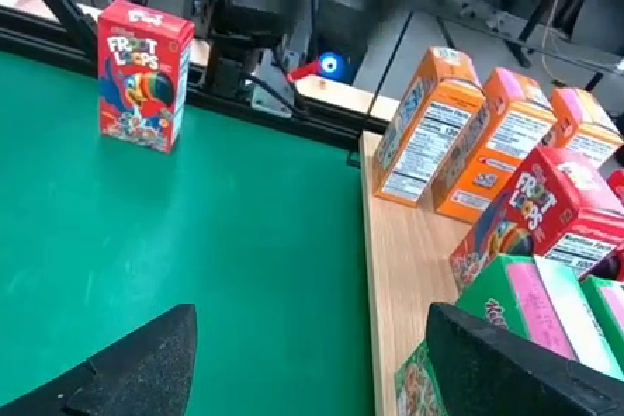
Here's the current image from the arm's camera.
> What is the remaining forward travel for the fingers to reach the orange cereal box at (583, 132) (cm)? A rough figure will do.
28
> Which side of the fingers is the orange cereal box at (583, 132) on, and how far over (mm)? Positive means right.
233
